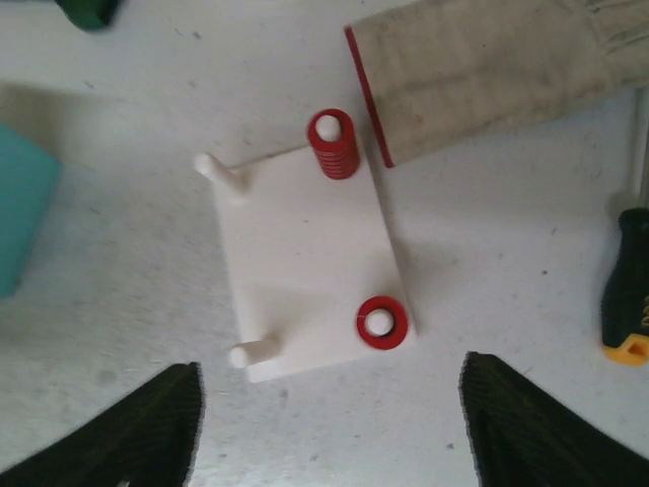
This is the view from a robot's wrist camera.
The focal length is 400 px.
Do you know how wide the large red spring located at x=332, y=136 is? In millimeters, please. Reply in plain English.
The true width of the large red spring located at x=332, y=136 is 26 mm.
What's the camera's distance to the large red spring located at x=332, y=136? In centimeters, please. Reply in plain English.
Along the camera's viewing axis, the large red spring located at x=332, y=136 is 24.1 cm out.
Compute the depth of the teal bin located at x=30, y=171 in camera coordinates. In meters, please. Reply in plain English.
The distance between the lens and the teal bin located at x=30, y=171 is 0.321 m.
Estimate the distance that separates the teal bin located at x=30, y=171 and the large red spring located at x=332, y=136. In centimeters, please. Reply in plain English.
Taking depth into account, the teal bin located at x=30, y=171 and the large red spring located at x=332, y=136 are 25.8 cm apart.
